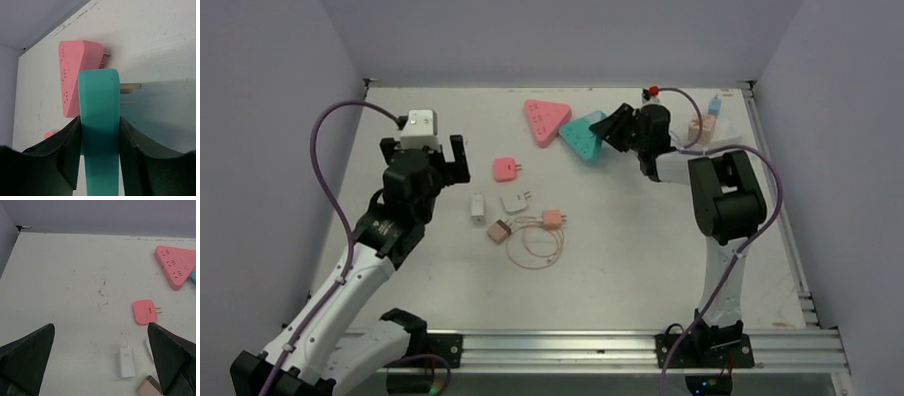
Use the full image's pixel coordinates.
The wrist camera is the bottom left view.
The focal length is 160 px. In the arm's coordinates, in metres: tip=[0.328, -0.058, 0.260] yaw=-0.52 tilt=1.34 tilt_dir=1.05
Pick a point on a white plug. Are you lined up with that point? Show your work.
White plug: pixel (127, 356)
Where the gripper would land, going straight down: (105, 361)
Offset right in the image ≈ 0.044 m
Offset up in the image ≈ 0.002 m
Image right, in the arm's axes = (cos(yaw), sin(yaw)) = (cos(-0.52), sin(-0.52)) = (0.868, -0.497)
Image up, in the arm's axes = (-sin(yaw), cos(yaw)) = (0.497, 0.868)
Move = offset right × image right + offset up × image up = 0.044 × (0.868, -0.497) + 0.002 × (0.497, 0.868) = (0.039, -0.020) m
New position = tip + move = (0.328, -0.058) + (0.039, -0.020) = (0.367, -0.078) m
Distance to move = √(0.039² + (-0.020)²) = 0.044 m
Lined up (within 0.02 m)? 0.044 ≥ 0.02, so no
